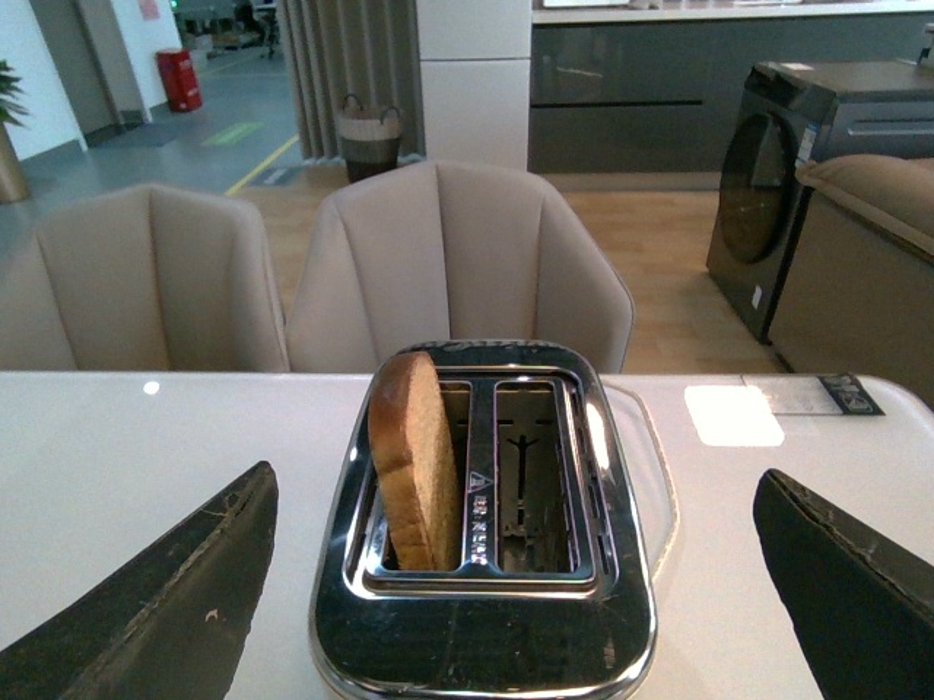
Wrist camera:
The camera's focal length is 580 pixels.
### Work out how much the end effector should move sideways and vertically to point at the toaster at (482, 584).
Left 0.2 cm; down 14.1 cm

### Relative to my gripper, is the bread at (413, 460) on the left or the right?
Left

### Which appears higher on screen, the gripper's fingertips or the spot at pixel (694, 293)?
The spot at pixel (694, 293)

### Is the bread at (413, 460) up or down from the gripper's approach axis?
Down

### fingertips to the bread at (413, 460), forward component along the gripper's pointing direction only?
13.6 cm

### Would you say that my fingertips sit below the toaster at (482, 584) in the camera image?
No

